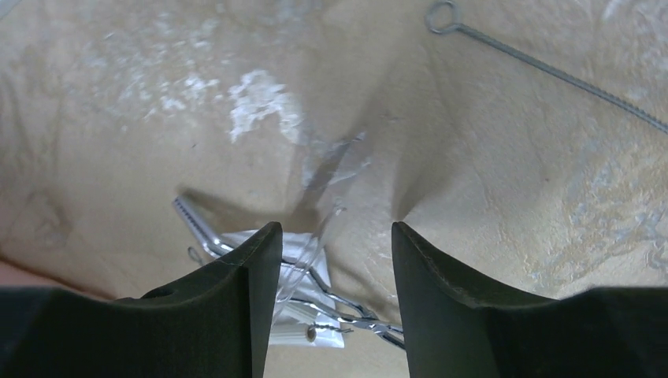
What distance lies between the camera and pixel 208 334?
65 millimetres

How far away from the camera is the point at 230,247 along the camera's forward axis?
0.162m

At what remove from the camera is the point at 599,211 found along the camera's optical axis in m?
0.139

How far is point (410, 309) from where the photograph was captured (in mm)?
110

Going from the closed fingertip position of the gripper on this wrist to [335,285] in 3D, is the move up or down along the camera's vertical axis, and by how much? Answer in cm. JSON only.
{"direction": "down", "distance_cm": 3.3}

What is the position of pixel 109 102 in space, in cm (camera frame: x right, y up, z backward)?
(-9.5, 3.8, -14.0)

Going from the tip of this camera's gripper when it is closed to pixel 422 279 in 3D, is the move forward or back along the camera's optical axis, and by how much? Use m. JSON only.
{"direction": "back", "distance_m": 0.055}

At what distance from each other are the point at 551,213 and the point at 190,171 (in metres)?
0.158

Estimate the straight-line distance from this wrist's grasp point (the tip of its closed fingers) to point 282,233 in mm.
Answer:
24

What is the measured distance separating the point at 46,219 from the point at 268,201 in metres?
0.131

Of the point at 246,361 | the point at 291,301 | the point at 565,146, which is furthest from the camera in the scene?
the point at 291,301

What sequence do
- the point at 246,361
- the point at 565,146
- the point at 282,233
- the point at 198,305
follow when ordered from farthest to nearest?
1. the point at 282,233
2. the point at 565,146
3. the point at 246,361
4. the point at 198,305

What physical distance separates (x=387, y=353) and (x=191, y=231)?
140 millimetres

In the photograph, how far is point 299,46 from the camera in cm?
11.8

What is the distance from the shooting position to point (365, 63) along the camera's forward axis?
119 millimetres

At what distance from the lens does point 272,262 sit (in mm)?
125

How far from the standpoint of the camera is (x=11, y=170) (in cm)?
16.8

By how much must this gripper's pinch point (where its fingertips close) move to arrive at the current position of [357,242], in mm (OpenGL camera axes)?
(10, -8, -16)

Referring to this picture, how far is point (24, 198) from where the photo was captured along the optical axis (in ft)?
0.585

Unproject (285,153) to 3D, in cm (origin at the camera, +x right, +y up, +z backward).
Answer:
(-2.3, 1.7, -14.3)

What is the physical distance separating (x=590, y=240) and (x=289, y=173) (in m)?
0.134

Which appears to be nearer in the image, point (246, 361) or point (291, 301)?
point (246, 361)

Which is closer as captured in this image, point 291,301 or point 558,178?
point 558,178

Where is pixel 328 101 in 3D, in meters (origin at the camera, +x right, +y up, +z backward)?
(-0.005, 0.035, -0.128)

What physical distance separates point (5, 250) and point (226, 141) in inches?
6.98

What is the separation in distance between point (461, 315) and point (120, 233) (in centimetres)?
18.5

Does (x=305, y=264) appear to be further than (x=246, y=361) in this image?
Yes
